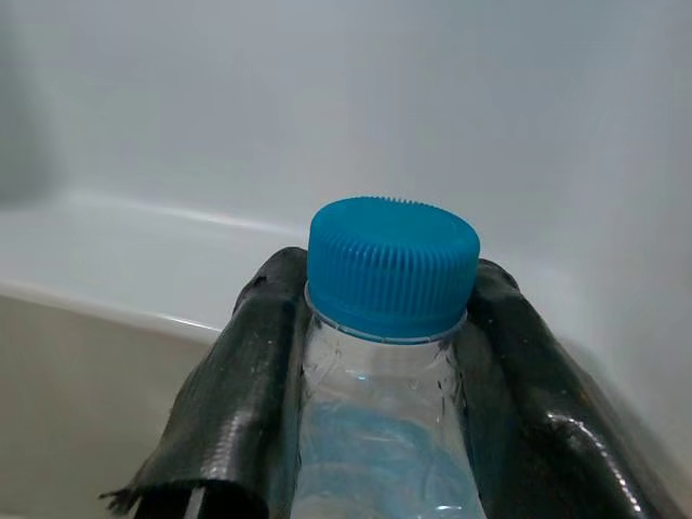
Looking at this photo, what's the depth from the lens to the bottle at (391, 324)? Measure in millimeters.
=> 69mm from the camera.
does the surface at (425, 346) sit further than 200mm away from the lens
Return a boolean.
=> false
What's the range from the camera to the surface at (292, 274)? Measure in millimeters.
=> Estimated at 79mm.
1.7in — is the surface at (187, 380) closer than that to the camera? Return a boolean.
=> false
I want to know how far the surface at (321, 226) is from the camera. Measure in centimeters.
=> It's about 7.3cm away.
